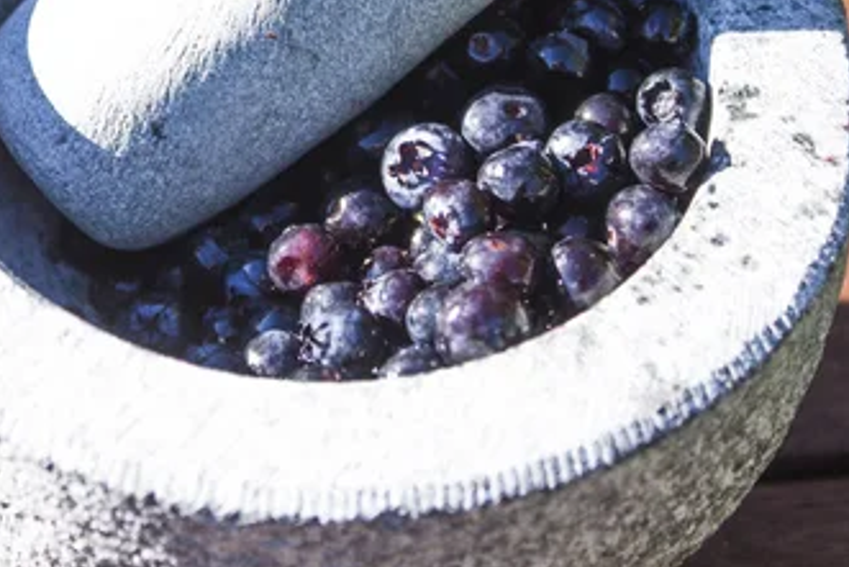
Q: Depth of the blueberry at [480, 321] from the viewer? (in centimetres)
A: Roughly 34.5 cm.
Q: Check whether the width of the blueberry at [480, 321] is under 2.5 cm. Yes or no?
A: yes
